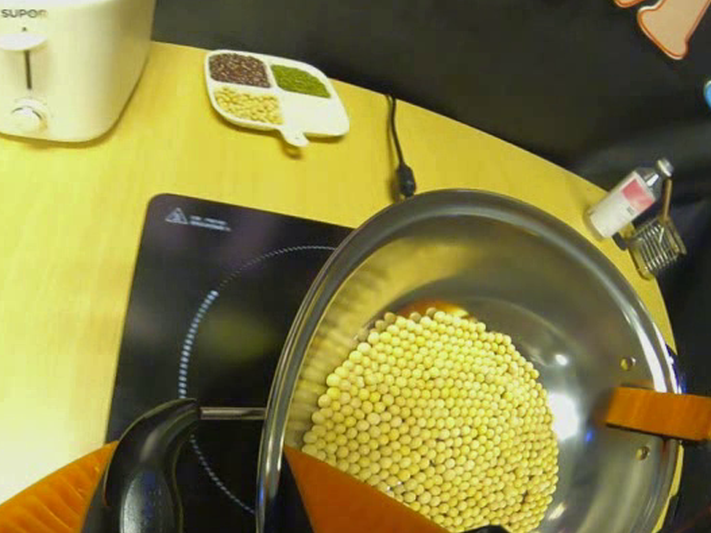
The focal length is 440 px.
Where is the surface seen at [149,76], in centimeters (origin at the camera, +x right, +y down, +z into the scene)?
(-20.6, -24.0, 38.7)

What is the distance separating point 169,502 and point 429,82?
0.593 meters

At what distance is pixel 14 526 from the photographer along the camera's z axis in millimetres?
61

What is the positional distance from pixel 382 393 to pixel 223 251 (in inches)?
5.18

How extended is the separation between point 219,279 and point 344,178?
0.740 feet

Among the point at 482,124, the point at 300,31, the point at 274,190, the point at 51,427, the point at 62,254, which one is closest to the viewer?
the point at 51,427

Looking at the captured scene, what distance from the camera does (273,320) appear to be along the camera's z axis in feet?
0.792

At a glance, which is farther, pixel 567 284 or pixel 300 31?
pixel 300 31

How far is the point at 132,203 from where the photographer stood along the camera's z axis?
0.296 m

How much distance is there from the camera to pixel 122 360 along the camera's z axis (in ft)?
0.618

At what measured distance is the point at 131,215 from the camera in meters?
0.289

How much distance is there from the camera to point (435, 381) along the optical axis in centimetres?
23.2

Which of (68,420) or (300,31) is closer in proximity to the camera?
(68,420)

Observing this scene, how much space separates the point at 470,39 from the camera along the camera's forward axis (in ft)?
1.588

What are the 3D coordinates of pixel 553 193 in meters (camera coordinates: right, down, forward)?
(0.337, -0.128, 0.651)

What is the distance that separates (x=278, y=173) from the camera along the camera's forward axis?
387mm

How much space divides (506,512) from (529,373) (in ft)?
0.336

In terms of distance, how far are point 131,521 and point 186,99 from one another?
42.7 centimetres

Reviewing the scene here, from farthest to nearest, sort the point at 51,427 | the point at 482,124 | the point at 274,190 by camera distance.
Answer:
the point at 482,124 > the point at 274,190 > the point at 51,427

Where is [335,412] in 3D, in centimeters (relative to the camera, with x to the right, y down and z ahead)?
(-0.6, 7.9, 20.0)

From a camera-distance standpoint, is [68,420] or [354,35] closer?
[68,420]

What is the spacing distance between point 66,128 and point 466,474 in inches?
15.63

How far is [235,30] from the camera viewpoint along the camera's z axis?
435 millimetres
